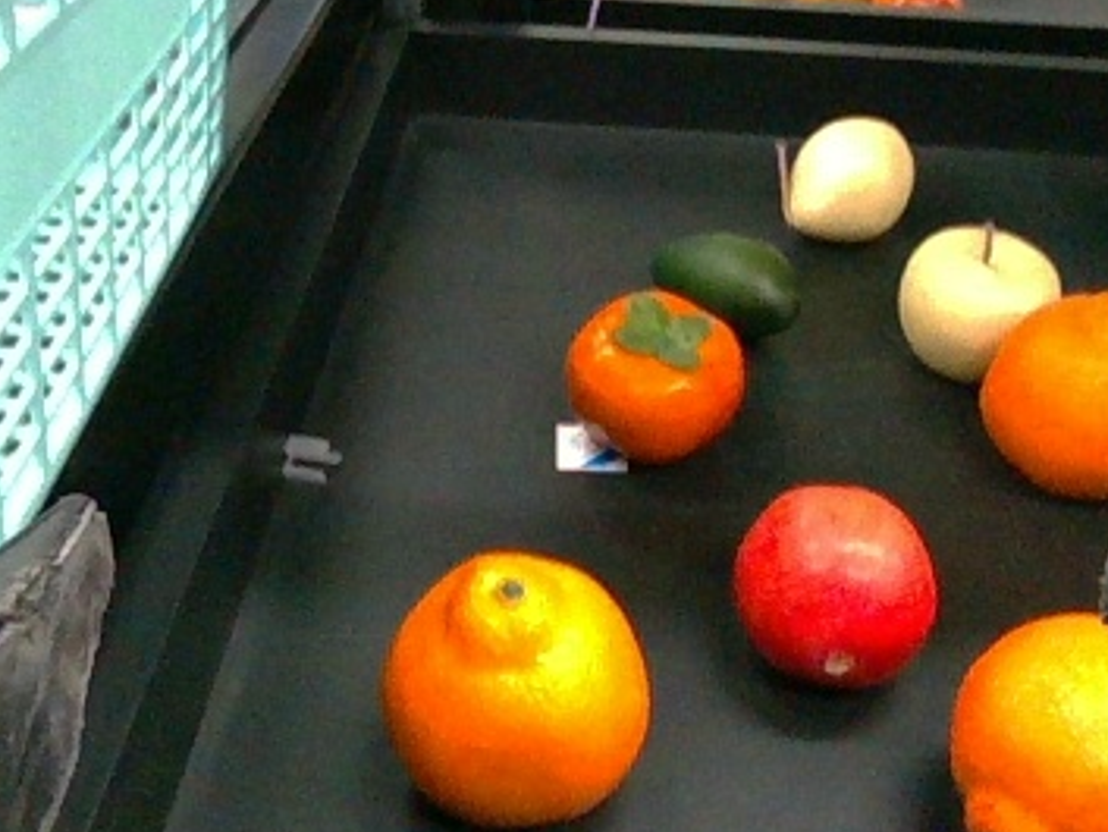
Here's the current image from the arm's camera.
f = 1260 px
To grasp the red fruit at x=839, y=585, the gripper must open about 8.3 cm.
